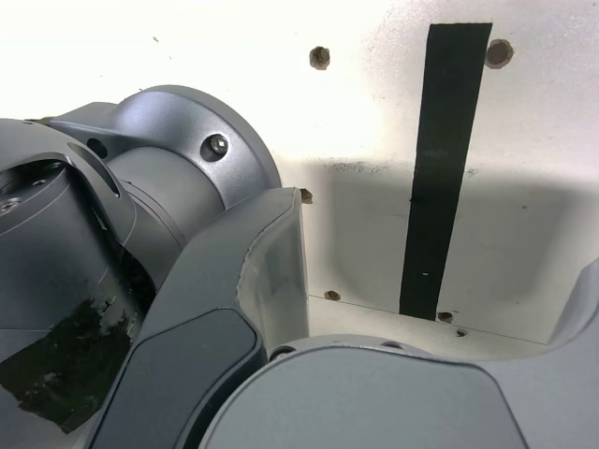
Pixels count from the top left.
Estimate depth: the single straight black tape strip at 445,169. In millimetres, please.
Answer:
around 155 millimetres
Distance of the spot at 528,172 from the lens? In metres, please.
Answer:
around 0.144 metres
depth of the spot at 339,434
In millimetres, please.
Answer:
around 50 millimetres
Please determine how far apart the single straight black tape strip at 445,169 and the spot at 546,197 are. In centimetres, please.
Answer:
around 4.1 centimetres
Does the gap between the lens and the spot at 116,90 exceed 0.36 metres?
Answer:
nope
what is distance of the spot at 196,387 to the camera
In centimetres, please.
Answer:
around 6.1 centimetres
